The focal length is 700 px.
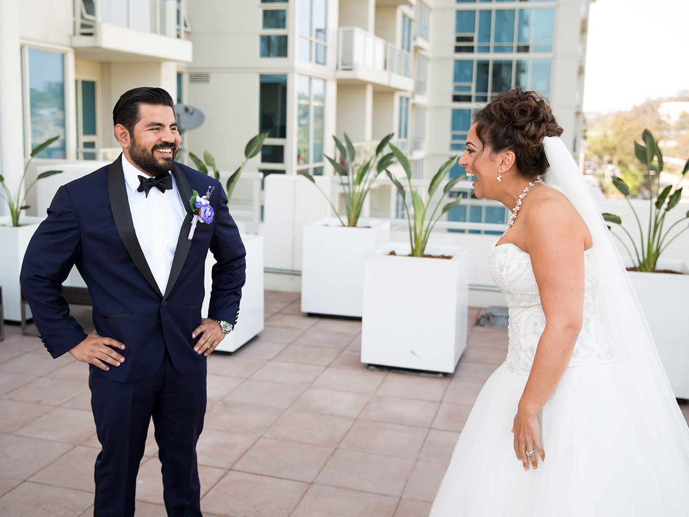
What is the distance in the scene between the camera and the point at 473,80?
97.3 ft

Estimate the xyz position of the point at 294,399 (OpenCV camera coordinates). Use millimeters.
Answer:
(-341, 973, 4791)

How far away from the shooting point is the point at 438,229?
836 centimetres

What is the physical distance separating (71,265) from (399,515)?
6.24 ft

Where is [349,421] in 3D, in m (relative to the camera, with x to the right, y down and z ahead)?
(0.03, 1.04, 4.43)

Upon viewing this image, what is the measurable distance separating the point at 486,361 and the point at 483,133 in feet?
12.9

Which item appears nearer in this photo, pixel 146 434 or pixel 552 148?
pixel 552 148

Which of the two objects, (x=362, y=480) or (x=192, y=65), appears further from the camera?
(x=192, y=65)

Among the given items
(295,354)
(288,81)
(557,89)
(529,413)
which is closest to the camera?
(529,413)

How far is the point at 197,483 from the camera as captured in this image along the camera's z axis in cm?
281

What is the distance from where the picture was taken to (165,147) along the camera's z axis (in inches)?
95.3

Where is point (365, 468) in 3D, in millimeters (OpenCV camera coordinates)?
(115, 1139, 3781)

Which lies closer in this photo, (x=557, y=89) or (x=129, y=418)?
(x=129, y=418)

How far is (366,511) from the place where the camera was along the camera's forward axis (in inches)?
131

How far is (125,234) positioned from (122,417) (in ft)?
2.14

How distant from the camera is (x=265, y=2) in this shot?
15676mm

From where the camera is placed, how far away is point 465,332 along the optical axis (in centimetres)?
592

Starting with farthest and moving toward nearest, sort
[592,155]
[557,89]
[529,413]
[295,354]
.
[592,155] → [557,89] → [295,354] → [529,413]

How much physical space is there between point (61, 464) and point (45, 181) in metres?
4.44

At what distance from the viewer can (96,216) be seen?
2.36 metres

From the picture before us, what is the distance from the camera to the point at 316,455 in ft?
12.9

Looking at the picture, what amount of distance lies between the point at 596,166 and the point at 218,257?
172 feet

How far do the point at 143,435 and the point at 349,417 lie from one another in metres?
2.08
